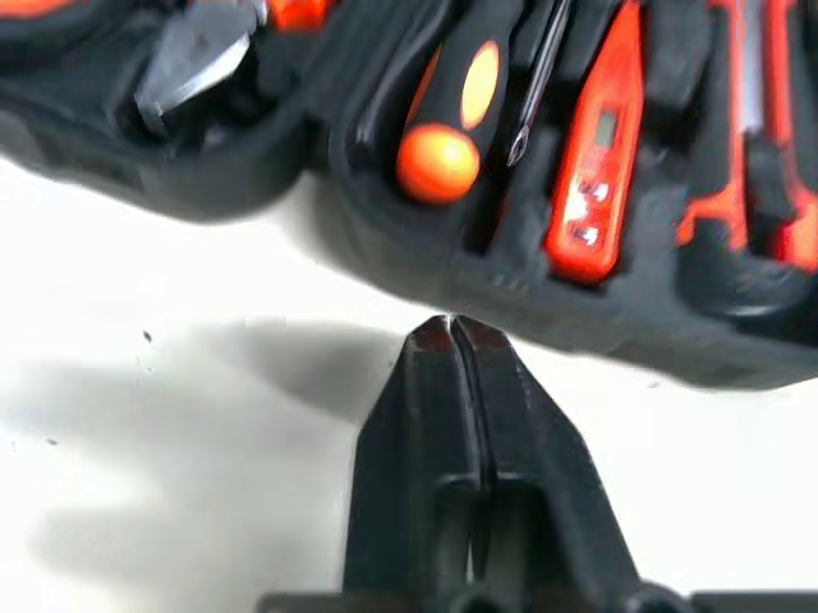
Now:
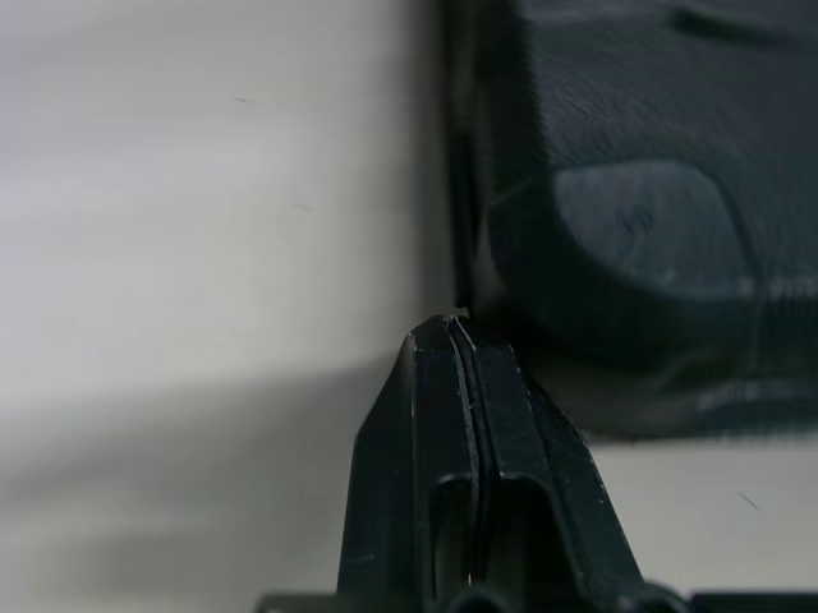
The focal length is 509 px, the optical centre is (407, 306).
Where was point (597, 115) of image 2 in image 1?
out of view
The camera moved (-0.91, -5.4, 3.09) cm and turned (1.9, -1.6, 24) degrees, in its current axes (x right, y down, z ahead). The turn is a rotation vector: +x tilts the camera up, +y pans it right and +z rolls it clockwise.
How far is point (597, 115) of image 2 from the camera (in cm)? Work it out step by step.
In image 1: out of view, so can't triangulate
Depth by eye ≈ 7.9 cm
